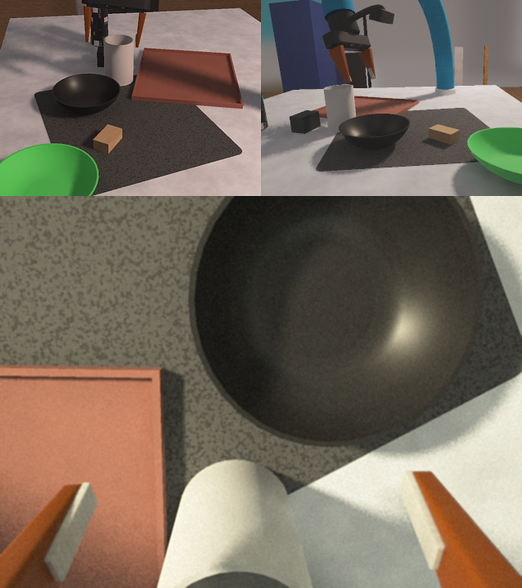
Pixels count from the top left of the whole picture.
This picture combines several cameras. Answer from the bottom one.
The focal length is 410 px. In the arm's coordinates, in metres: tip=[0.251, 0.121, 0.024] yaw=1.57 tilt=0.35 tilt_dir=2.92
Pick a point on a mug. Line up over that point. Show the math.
Mug: pixel (235, 532)
Spot straight below the gripper: (242, 415)
Gap right in the image ≈ -0.006 m
Gap up in the image ≈ -0.041 m
Image right, in the arm's axes = (cos(yaw), sin(yaw)) = (cos(1.57), sin(1.57)) = (0.001, 1.000)
Image up, in the arm's axes = (-sin(yaw), cos(yaw)) = (-1.000, 0.001)
Move = gap right × image right + gap up × image up = -0.006 × (0.001, 1.000) + (-0.041) × (-1.000, 0.001) = (0.041, -0.006) m
New position = tip + move = (0.251, 0.121) + (0.041, -0.006) = (0.292, 0.115) m
Length of the move = √(0.041² + (-0.006)²) = 0.041 m
Lined up before moving (within 0.02 m)? 0.041 ≥ 0.02, so no
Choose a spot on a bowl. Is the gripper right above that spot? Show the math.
Bowl: pixel (335, 310)
Spot straight below the gripper: (242, 415)
Gap right in the image ≈ 0.059 m
Gap up in the image ≈ 0.050 m
Image right, in the arm's axes = (cos(yaw), sin(yaw)) = (cos(1.57), sin(1.57)) = (0.001, 1.000)
Image up, in the arm's axes = (-sin(yaw), cos(yaw)) = (-1.000, 0.001)
Move = gap right × image right + gap up × image up = 0.059 × (0.001, 1.000) + 0.050 × (-1.000, 0.001) = (-0.050, 0.059) m
New position = tip + move = (0.251, 0.121) + (-0.050, 0.059) = (0.201, 0.180) m
Length of the move = √((-0.050)² + 0.059²) = 0.077 m
Lined up (within 0.02 m)? 0.077 ≥ 0.02, so no
